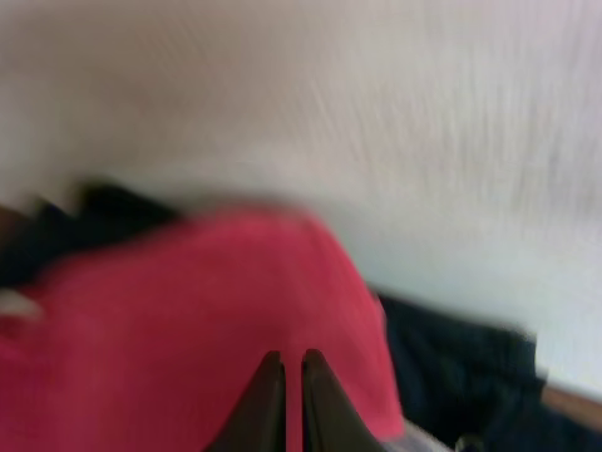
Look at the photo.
* **pixel (11, 167) camera distance:** 0.203 m
* **front-most of pixel (267, 344), pixel (420, 47):** Pixel (420, 47)
* **larger camera distance pixel (395, 124) or pixel (516, 68):** Pixel (395, 124)
* **depth reading for pixel (563, 43):** 0.078 m
* **pixel (562, 91) depth (from camera):** 0.085 m
